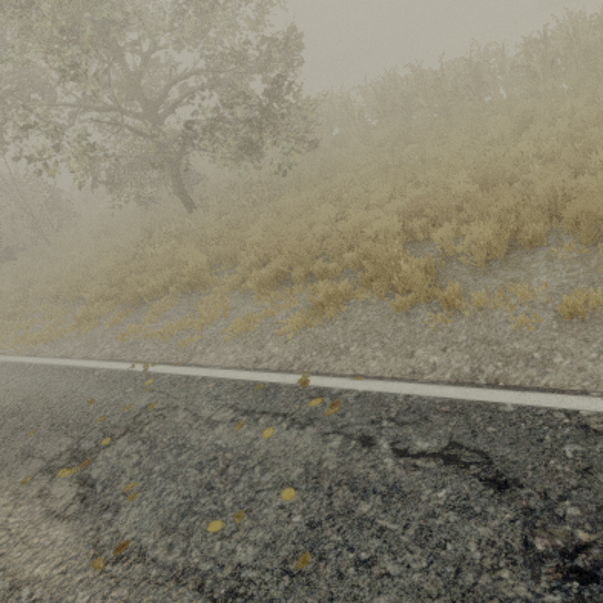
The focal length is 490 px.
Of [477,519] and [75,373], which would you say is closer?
[477,519]

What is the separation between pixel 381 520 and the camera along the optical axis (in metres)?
3.63

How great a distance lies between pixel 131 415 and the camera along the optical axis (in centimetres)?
681

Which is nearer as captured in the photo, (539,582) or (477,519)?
(539,582)

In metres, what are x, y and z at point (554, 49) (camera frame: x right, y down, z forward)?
(6.80, -6.75, 12.12)

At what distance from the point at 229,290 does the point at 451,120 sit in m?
8.39

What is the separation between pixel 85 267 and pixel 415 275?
1325 centimetres

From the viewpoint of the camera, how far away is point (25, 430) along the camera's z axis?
7772 millimetres

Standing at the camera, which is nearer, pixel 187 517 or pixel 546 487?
pixel 546 487

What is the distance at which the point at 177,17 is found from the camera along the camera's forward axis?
552 inches

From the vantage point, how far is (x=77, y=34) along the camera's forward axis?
11.6m

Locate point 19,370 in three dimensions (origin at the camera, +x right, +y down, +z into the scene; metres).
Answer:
(-5.32, 1.31, 10.46)

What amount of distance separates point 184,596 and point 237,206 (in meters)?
12.8

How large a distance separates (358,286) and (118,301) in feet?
23.3

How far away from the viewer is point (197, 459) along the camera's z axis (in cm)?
532

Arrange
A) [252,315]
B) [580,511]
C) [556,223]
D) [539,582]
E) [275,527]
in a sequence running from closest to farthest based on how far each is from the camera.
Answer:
[539,582]
[580,511]
[275,527]
[556,223]
[252,315]

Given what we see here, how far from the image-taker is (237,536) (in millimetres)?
4151

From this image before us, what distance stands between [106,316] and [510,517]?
10.4 metres

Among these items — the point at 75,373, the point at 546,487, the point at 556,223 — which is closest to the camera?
the point at 546,487

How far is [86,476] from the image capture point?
5.95m

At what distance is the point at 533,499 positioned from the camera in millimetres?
3200

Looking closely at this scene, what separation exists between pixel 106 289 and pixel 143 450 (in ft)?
25.1
